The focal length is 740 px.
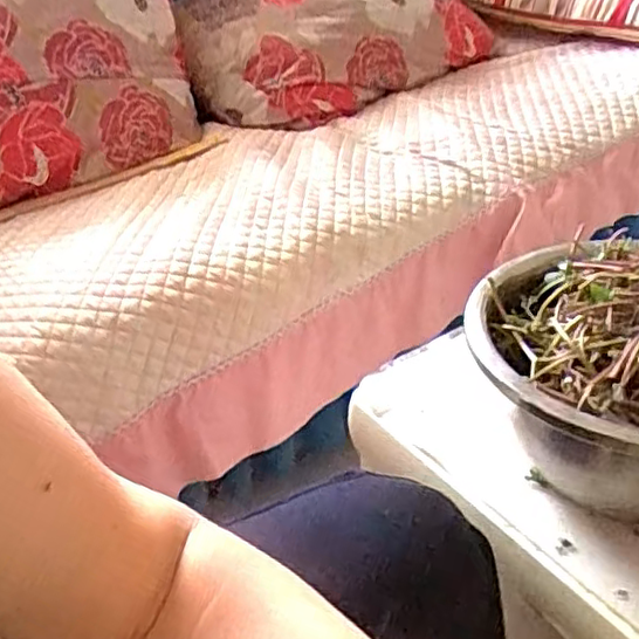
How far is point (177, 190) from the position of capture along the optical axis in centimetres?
115.8

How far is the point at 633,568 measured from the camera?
1.475ft

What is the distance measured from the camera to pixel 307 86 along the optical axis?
1354 mm

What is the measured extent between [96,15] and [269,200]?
0.50m

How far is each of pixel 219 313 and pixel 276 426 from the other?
170 millimetres

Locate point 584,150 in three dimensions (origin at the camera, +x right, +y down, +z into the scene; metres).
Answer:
(0.443, -0.283, 1.218)

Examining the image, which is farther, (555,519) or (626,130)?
(626,130)

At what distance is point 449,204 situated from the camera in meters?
1.09

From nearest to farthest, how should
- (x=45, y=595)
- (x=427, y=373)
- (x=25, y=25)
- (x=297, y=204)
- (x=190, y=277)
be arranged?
(x=45, y=595) → (x=427, y=373) → (x=190, y=277) → (x=297, y=204) → (x=25, y=25)

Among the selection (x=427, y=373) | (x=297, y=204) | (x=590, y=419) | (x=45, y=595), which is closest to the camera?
(x=45, y=595)

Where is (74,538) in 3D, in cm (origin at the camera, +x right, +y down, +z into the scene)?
(-9.0, 8.0, 27.3)

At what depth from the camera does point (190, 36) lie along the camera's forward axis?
56.72 inches

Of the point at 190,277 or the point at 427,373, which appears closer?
the point at 427,373

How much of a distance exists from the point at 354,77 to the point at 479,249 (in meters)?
0.54

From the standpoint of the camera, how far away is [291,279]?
0.95 m

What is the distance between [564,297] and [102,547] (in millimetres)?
351

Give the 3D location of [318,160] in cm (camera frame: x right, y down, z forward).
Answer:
(-0.1, -25.3, 116.3)

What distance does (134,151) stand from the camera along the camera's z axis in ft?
4.10

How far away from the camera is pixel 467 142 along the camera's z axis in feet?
3.95

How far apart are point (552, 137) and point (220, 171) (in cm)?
55.6

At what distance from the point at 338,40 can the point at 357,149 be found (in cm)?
29.3

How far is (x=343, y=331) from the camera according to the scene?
3.298 ft

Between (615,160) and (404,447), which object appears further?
(615,160)
